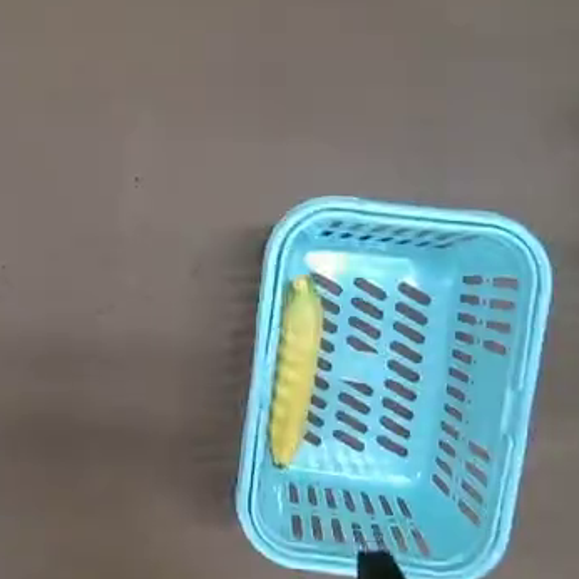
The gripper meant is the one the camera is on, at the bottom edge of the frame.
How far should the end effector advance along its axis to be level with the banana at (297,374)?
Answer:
42.0 cm
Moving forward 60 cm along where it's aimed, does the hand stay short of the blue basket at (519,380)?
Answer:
No
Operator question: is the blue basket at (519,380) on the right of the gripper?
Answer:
Yes
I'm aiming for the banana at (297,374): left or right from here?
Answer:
Right
